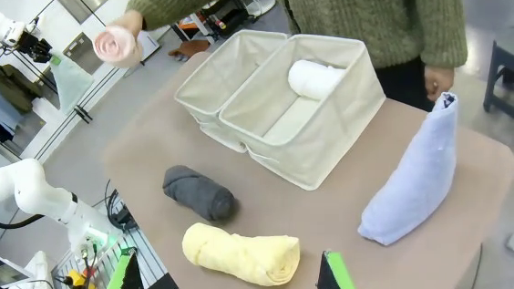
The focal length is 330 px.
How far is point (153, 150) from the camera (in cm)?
102.6
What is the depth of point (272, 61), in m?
0.716
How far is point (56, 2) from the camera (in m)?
3.482
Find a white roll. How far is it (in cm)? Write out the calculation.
Position in the image: (315, 79)
Edges: (310, 99), (319, 64)
Size in the image = sqrt((319 - 310)^2 + (99 - 64)^2) = 36 px
Actual size: about 8.3 cm
Depth = focal length * actual size / size in the image = 330 * 8.3 / 36 = 76.1 cm
